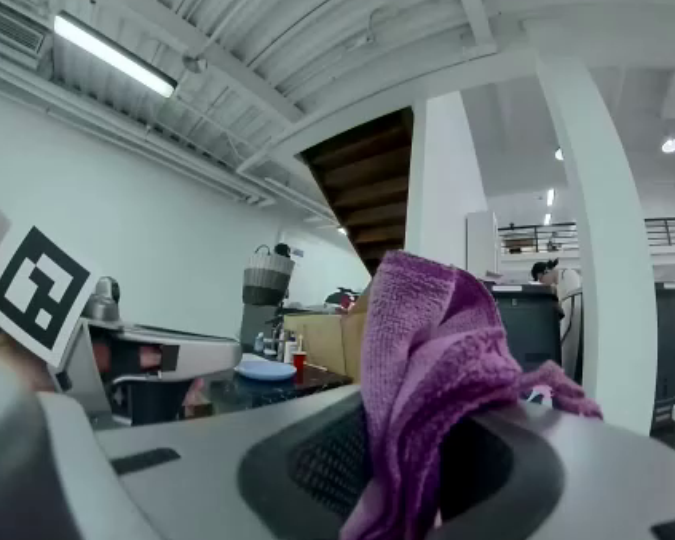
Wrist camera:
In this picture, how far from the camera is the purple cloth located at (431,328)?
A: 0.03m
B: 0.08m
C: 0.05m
B: 0.08m
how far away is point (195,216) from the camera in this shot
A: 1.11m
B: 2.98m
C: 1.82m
B: 2.98m
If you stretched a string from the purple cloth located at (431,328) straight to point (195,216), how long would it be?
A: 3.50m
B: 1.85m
A: 3.50m
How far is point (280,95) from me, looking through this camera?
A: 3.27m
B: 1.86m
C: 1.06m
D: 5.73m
B: 1.86m
